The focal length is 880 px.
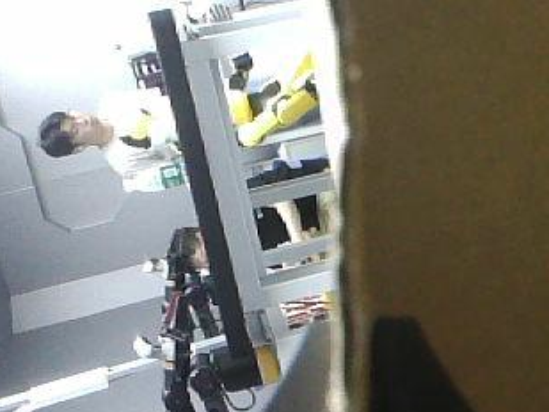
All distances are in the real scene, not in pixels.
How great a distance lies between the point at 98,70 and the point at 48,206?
91.7 centimetres

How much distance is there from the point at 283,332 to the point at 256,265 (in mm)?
187

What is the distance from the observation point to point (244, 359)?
1958 millimetres

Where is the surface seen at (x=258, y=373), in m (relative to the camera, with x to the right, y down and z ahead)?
(-0.033, 0.370, 1.977)

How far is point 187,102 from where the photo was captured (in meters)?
1.752

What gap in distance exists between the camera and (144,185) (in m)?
2.461

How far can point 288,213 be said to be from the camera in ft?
11.314

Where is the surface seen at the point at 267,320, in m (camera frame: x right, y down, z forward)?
(-0.014, 0.251, 1.955)

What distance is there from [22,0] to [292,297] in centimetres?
377.2

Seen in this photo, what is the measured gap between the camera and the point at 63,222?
5628 mm

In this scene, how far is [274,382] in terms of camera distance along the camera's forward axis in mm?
1989

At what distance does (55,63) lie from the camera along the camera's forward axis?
5.301 meters

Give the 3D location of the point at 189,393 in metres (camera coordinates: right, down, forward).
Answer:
(-0.184, 0.410, 1.990)

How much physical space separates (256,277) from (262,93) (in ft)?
5.400

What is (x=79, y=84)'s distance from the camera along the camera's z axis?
5.351 meters

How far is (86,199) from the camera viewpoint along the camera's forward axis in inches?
220.21
